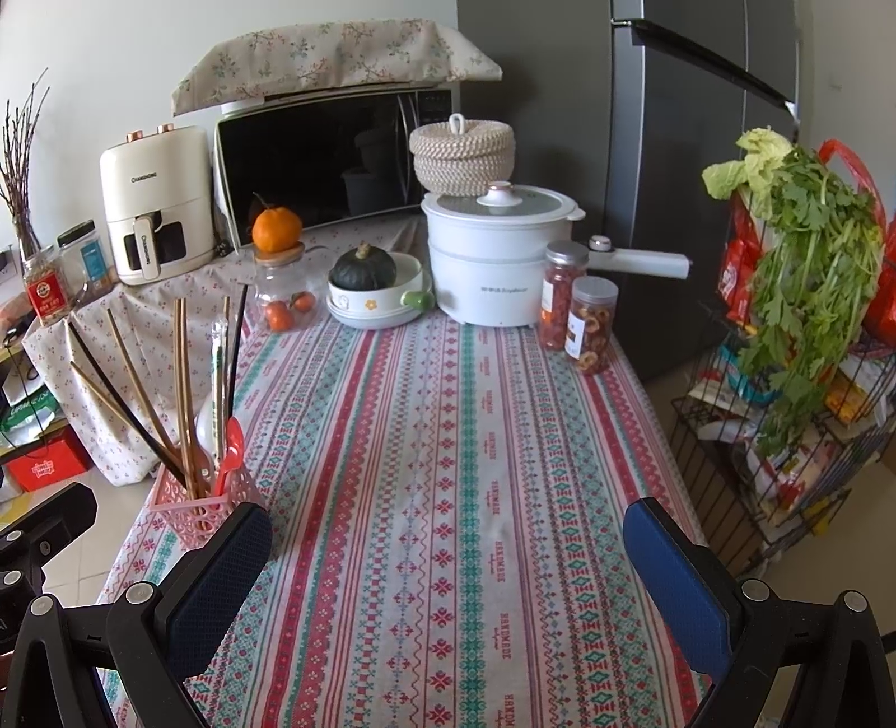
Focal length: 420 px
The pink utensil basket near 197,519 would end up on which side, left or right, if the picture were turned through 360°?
left

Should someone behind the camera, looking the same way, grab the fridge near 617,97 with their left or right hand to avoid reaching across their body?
right

